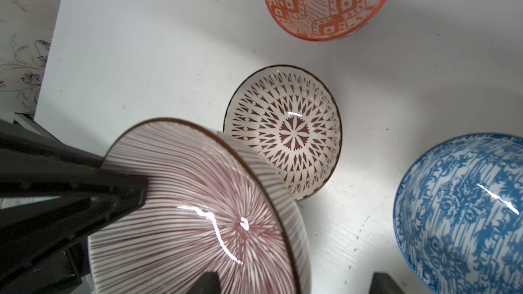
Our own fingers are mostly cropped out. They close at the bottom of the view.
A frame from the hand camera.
**Question:** Tell me the sideways offset of the blue-white damask bowl at (498, 230) relative to the end effector. Use a full sentence.
**Answer:** The side-to-side move that centers the gripper on the blue-white damask bowl at (498, 230) is 6.7 in right.

**Question:** In the approach direction, what's the distance between the fingertips and the blue-white damask bowl at (498, 230)? Use a full sentence.
**Answer:** Ignoring sideways offset, the blue-white damask bowl at (498, 230) is ahead of the fingertips along the gripper's pointing direction by 3.7 in.

